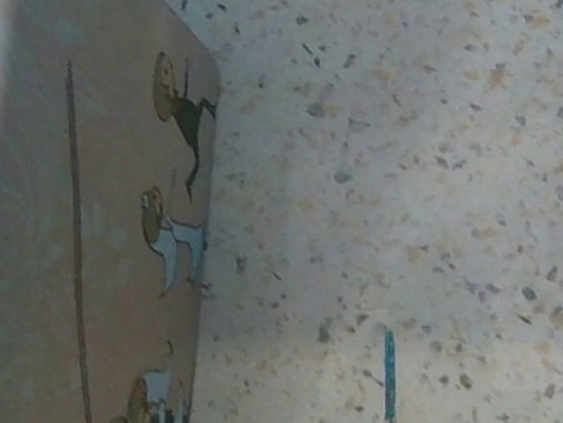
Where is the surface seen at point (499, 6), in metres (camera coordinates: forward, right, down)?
(0.157, 0.052, -0.049)

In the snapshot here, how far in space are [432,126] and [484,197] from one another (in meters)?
0.021

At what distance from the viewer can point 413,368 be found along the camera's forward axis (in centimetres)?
15.2

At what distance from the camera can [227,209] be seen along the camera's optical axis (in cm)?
16.5

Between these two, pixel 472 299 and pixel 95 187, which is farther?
pixel 472 299

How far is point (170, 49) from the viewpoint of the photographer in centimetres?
13.9

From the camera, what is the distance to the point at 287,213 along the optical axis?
16.2 centimetres

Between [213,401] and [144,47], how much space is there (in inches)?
3.21

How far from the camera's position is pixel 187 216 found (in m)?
0.153

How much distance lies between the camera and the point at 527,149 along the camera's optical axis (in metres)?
0.152

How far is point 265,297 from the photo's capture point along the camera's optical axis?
16.1 centimetres

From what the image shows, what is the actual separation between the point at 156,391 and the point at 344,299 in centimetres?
4.5

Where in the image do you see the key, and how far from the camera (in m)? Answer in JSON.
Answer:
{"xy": [391, 387], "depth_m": 0.150}

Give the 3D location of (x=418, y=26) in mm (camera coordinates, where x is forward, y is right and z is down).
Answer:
(160, 33, -44)

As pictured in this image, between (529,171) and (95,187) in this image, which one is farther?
(529,171)

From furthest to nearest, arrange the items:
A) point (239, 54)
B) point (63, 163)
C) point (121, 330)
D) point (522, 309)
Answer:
1. point (239, 54)
2. point (522, 309)
3. point (121, 330)
4. point (63, 163)

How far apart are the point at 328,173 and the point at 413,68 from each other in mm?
32

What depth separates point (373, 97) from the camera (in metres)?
0.161
